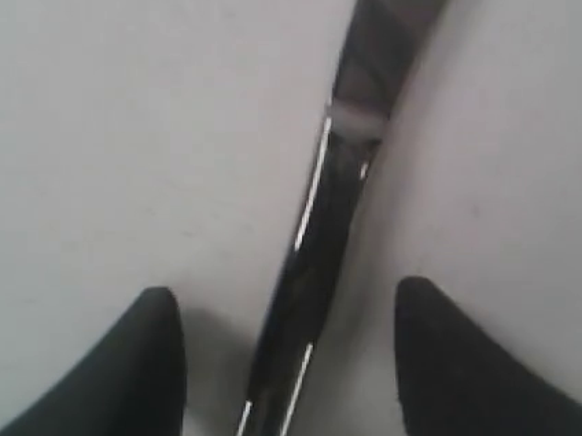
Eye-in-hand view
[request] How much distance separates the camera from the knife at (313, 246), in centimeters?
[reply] 12.6 cm
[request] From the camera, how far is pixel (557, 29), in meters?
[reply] 0.123 m
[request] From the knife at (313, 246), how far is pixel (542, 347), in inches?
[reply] 1.9 in
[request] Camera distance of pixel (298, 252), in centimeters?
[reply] 12.6 cm
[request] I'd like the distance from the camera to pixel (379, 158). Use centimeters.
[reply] 12.5 cm
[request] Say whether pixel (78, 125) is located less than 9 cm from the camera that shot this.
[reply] No
